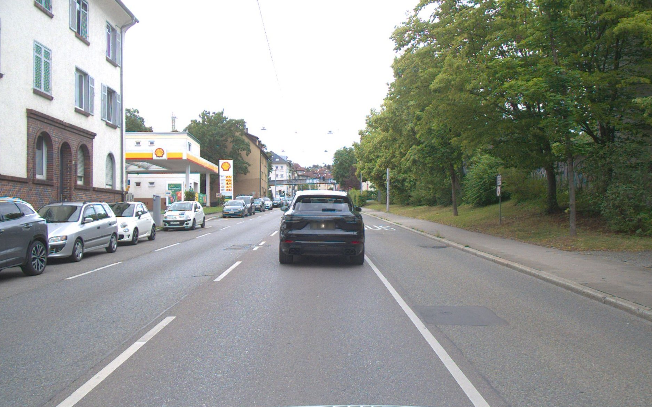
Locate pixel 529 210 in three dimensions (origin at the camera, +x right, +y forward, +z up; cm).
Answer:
(918, 2514, -30)

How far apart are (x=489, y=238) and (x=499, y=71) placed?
17.4 ft

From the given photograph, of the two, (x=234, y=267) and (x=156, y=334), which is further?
(x=234, y=267)

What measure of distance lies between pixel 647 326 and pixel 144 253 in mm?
13556

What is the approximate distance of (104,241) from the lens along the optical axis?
16.3 meters

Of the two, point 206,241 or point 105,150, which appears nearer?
point 206,241

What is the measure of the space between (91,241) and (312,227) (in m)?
7.18

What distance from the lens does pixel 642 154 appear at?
687 inches

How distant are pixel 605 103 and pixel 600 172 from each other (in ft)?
7.05

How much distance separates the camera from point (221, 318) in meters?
7.09

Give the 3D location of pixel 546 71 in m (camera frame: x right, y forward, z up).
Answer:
(6.45, 16.30, 3.69)

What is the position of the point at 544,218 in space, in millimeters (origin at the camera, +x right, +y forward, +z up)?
(8635, 21988, -554)

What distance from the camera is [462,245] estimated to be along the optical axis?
17.1 m

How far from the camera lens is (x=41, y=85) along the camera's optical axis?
21.2 meters

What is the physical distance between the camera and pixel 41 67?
21142 mm

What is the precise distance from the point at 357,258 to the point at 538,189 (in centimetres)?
1811

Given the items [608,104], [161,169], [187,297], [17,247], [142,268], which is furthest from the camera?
[161,169]

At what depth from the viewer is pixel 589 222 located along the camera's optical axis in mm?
19890

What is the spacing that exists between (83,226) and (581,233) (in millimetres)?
14549

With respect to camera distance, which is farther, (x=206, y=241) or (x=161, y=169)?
(x=161, y=169)

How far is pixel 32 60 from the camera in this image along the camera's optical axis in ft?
67.7

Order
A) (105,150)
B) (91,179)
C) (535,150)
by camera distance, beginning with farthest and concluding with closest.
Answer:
(105,150) > (91,179) > (535,150)

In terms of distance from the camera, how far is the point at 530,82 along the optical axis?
53.2ft
